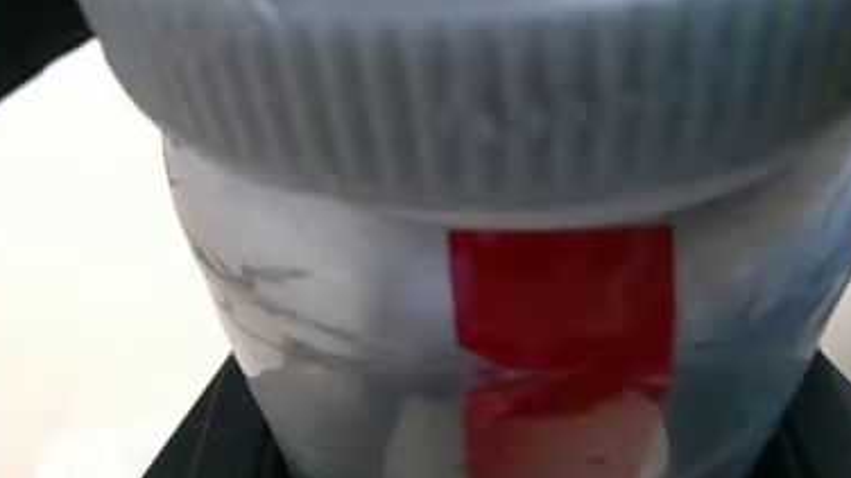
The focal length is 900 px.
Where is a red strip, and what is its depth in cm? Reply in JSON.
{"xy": [569, 311], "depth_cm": 5.8}
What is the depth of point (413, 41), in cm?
4.6
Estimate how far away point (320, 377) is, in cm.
6.8
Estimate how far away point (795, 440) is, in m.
0.087
